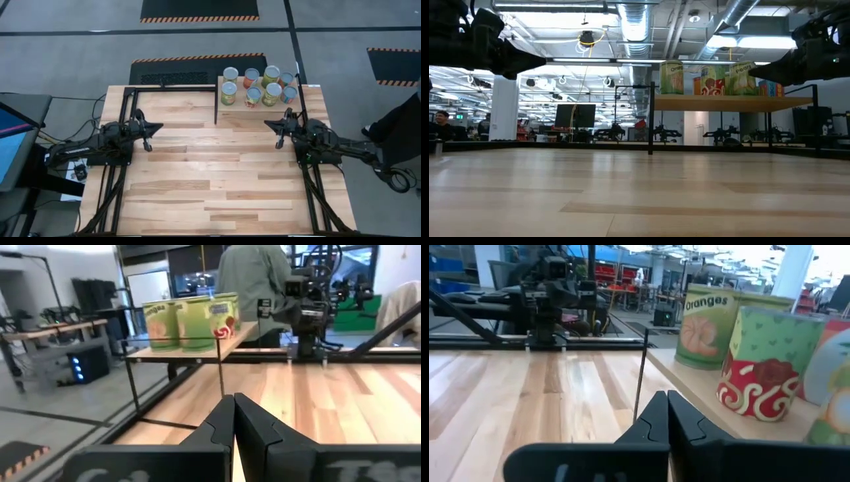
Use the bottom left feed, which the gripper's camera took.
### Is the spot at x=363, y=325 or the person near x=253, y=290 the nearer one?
The person near x=253, y=290

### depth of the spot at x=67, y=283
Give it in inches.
Around 148.2 inches

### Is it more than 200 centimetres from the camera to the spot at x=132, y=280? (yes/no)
Yes

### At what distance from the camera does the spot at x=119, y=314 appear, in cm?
Around 401.5 centimetres

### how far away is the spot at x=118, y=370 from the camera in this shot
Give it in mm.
Around 3524 millimetres

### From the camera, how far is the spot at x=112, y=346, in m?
Around 3.874 metres

